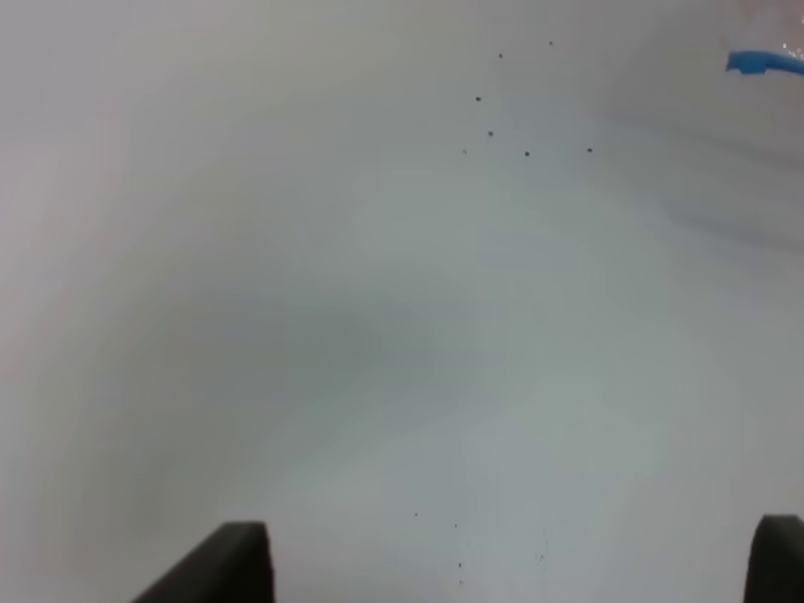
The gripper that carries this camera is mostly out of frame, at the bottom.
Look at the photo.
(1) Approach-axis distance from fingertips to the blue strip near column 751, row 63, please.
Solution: 42.1 cm ahead.
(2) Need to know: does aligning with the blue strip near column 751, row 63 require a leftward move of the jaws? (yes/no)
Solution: no
